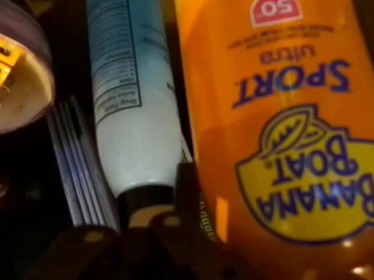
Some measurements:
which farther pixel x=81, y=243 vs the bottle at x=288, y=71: the bottle at x=288, y=71
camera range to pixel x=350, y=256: 11.8 cm
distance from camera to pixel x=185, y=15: 16.3 cm
